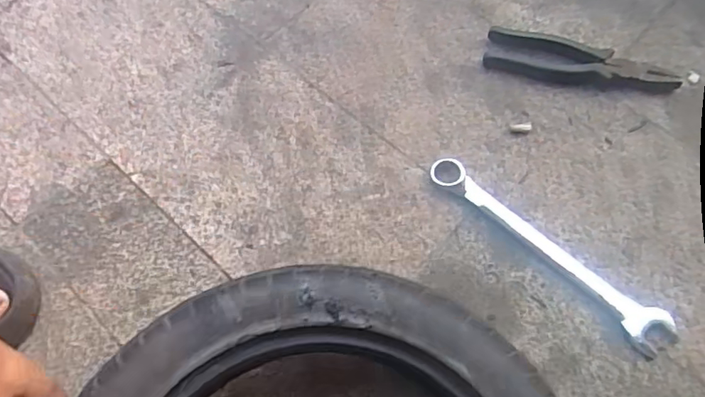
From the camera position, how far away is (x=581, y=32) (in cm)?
62.4

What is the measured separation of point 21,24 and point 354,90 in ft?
1.243

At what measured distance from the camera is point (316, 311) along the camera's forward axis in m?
0.385

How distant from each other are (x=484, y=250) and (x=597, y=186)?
0.435ft

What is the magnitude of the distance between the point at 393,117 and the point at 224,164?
174 millimetres

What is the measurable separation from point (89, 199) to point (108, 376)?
221 millimetres

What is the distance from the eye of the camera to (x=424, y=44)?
24.26 inches

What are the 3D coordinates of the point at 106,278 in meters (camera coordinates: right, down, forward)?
(-0.215, 0.070, 0.494)

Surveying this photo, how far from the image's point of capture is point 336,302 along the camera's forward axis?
388 millimetres

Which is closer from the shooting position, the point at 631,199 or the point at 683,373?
the point at 683,373

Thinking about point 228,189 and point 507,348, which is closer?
point 507,348

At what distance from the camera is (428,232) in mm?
512

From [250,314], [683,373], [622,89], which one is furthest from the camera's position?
[622,89]

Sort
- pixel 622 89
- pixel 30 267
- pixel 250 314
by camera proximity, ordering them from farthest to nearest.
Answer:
pixel 622 89 → pixel 30 267 → pixel 250 314

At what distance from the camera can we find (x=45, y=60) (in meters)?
0.602

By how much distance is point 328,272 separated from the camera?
0.399m

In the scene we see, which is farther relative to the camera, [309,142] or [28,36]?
[28,36]

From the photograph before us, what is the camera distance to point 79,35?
61.8 centimetres

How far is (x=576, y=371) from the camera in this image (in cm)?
45.5

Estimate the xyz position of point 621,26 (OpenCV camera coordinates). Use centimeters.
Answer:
(29.9, -19.1, 62.8)

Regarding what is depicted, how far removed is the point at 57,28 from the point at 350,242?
41.2cm

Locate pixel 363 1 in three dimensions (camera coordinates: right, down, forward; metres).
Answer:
(0.013, -0.225, 0.646)

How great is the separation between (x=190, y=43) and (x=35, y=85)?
16.4 cm
